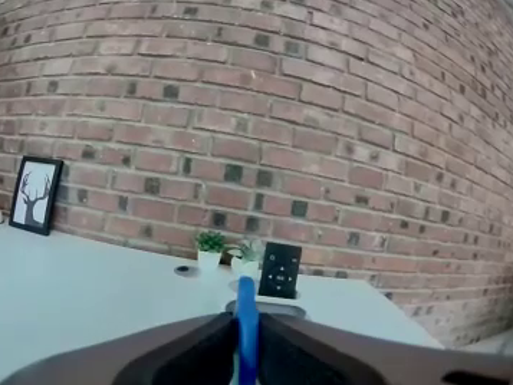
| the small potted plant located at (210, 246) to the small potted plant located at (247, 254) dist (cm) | 9 |
